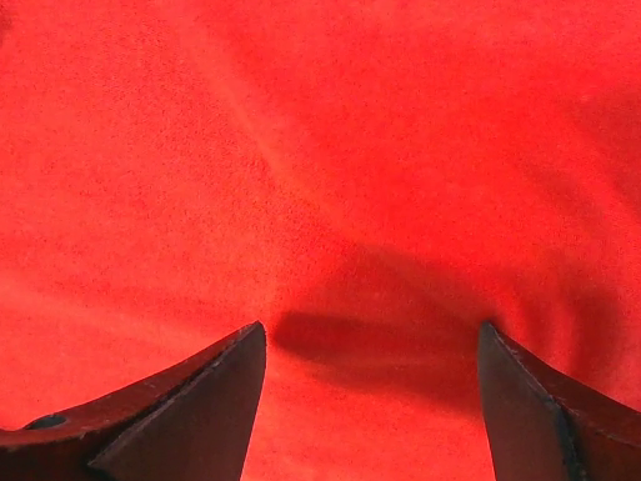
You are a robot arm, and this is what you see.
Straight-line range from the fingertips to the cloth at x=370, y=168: five centimetres.
